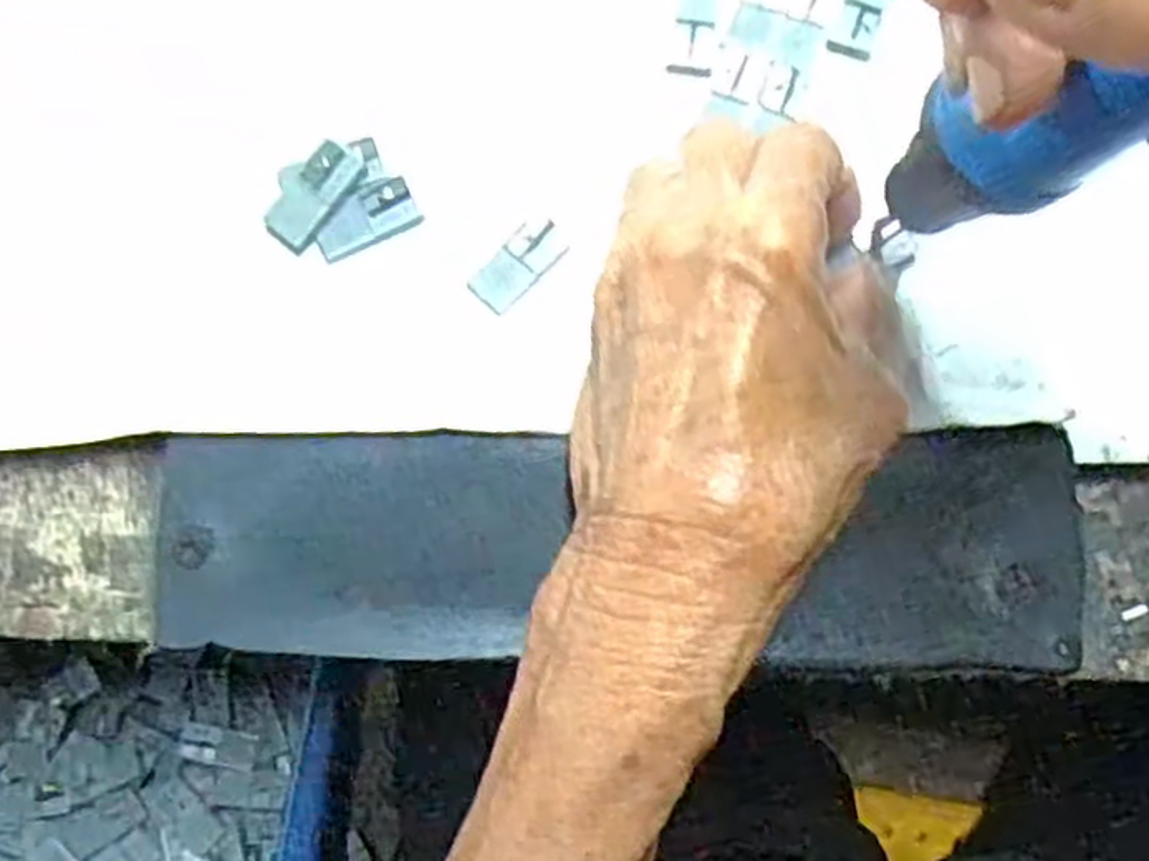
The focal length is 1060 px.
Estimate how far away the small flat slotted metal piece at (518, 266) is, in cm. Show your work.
Edge pixels: (480, 302), (557, 225)
Real size ≈ 2.7 cm
Size in the image = √((557 − 480)² + (302 − 225)²) = 109 px
Depth = focal length × real size / size in the image = 1060 × 2.7 / 109 = 26.3 cm
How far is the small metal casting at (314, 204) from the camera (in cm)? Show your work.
Edge pixels: (344, 144), (273, 237)
Real size ≈ 3.0 cm
Size in the image = √((344 − 273)² + (237 − 144)²) = 117 px
Depth = focal length × real size / size in the image = 1060 × 3.0 / 117 = 27.2 cm
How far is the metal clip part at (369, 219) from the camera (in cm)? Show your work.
Edge pixels: (315, 243), (413, 198)
Real size ≈ 2.8 cm
Size in the image = √((413 − 315)² + (243 − 198)²) = 108 px
Depth = focal length × real size / size in the image = 1060 × 2.8 / 108 = 27.5 cm
